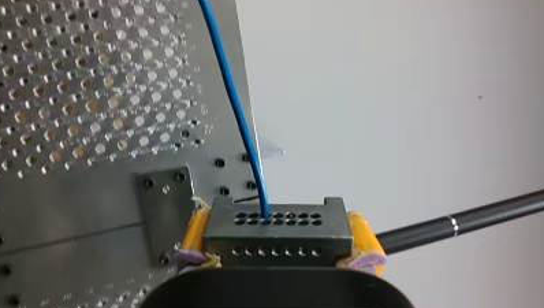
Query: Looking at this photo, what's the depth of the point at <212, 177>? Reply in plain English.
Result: The distance between the lens and the point at <212, 177> is 42.7 centimetres.
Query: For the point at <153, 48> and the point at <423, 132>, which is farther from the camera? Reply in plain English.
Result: Comparing how far the point at <153, 48> and the point at <423, 132> are from the camera, the farther is the point at <423, 132>.
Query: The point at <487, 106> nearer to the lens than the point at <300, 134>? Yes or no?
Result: no
